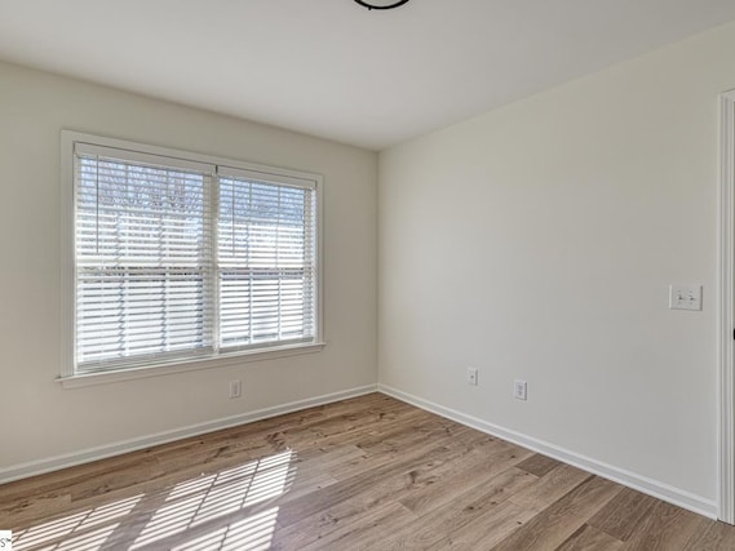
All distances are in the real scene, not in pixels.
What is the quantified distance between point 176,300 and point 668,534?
316 cm

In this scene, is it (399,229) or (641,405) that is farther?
(399,229)

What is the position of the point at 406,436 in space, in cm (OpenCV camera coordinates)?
(29, 121, 300)

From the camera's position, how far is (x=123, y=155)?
2.64 m

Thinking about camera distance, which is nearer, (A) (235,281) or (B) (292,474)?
(B) (292,474)

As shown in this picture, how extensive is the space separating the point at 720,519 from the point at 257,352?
9.80 ft

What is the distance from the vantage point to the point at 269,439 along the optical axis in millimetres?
2933

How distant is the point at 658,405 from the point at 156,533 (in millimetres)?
2680

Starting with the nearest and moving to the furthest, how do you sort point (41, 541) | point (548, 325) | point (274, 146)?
1. point (41, 541)
2. point (548, 325)
3. point (274, 146)

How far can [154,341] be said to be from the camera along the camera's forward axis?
9.19 ft

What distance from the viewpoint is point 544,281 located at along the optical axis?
274 cm

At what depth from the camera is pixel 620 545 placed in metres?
1.84

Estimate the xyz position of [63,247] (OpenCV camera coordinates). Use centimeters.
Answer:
(-189, -18, 245)

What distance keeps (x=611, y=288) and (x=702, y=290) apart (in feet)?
1.40

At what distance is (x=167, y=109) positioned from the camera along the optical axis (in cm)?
285

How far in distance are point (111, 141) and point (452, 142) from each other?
8.28 feet

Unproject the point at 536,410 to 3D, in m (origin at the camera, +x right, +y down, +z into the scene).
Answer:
(1.17, 0.94, 2.78)

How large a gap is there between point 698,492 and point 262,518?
7.36ft

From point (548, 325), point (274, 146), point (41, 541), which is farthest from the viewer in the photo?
point (274, 146)

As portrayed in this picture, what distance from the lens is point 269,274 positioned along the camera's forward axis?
3.37 metres

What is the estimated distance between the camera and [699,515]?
2047 mm

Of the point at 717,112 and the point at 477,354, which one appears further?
the point at 477,354

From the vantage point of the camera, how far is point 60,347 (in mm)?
2458
